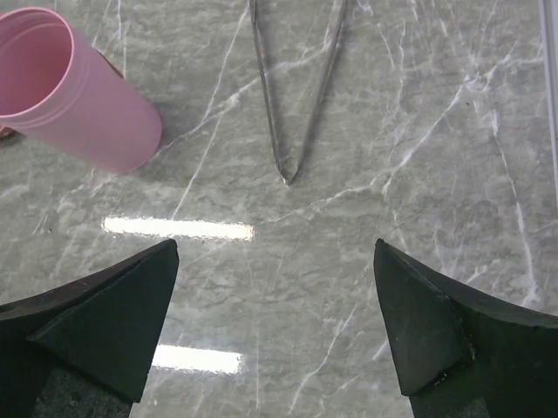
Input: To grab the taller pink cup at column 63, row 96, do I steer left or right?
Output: left
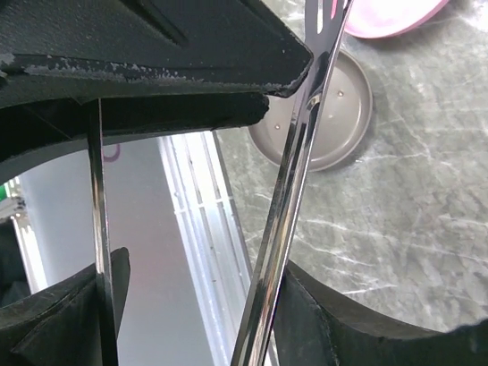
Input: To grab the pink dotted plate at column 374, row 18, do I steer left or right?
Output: right
